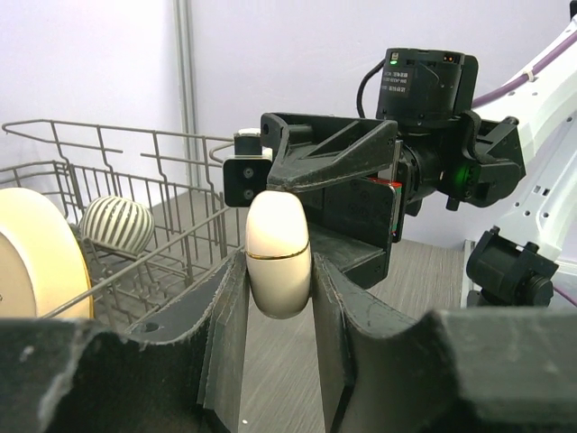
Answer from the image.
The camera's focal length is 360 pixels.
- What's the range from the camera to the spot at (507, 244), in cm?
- It's about 41.9 centimetres away.
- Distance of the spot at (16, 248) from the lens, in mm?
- 294 millimetres or so.
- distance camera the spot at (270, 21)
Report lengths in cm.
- Estimated at 76.7 centimetres.
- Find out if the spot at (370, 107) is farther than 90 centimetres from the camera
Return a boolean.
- False
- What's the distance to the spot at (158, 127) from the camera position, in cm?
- Roughly 87.8 centimetres.
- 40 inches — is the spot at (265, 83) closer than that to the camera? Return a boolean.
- True
